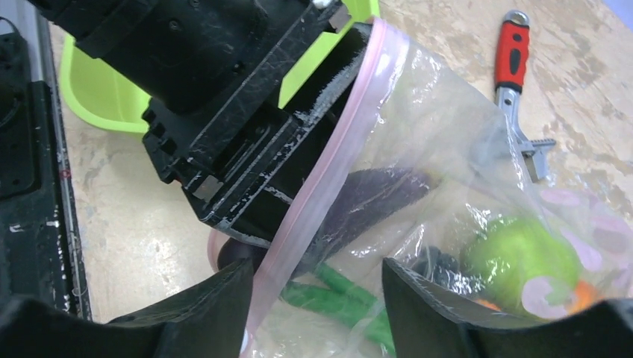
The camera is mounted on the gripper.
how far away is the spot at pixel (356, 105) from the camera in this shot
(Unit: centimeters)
around 11.3 cm

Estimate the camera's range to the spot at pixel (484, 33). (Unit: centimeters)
around 41.4 cm

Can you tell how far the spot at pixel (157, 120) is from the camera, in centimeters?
around 14.0 cm

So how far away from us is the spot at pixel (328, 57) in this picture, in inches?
around 5.1 in

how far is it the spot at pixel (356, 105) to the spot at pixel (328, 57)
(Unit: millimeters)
around 31 mm

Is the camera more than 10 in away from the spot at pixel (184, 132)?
no

